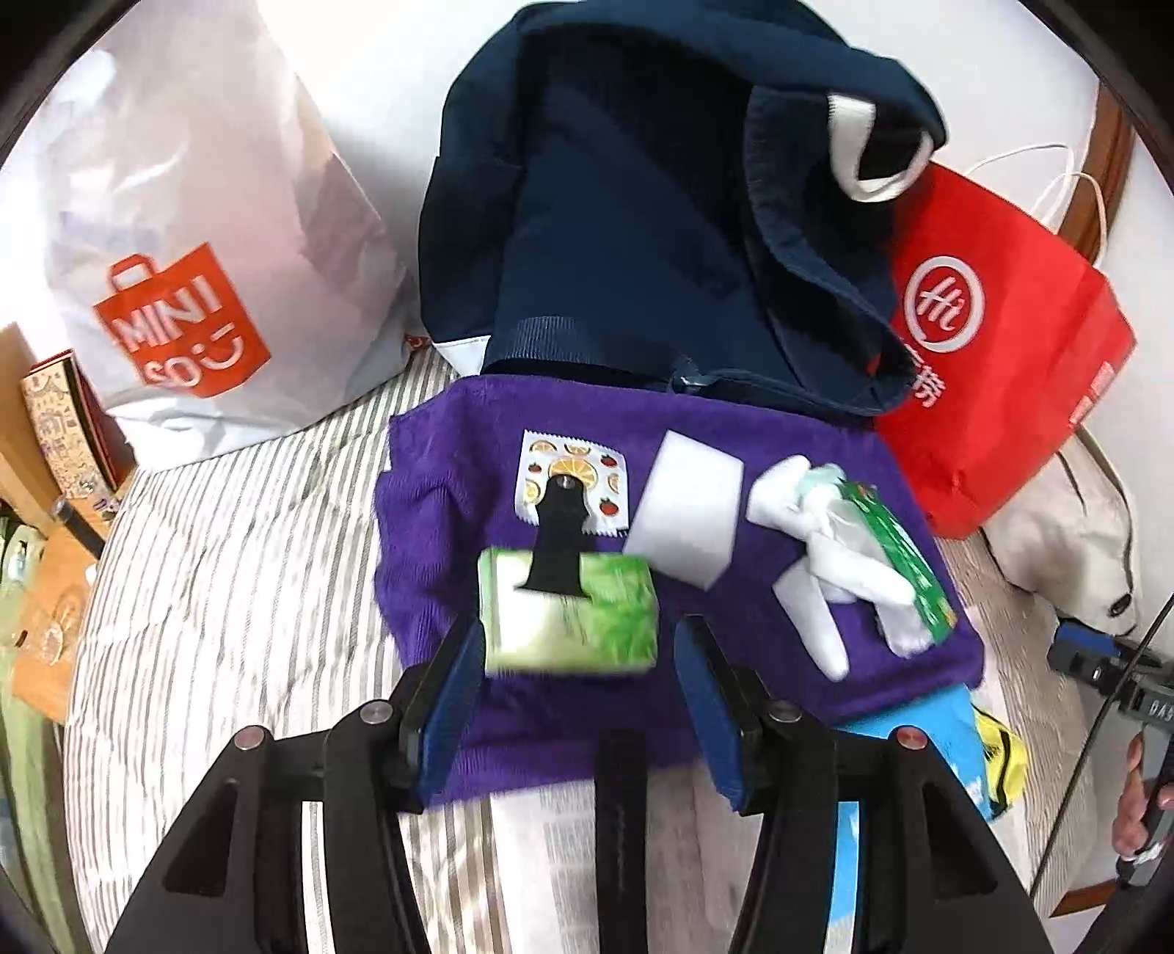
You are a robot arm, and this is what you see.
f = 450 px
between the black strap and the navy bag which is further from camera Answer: the navy bag
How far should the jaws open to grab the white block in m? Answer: 0.052m
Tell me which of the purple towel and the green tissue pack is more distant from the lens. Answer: the purple towel
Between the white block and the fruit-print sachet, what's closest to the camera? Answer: the white block
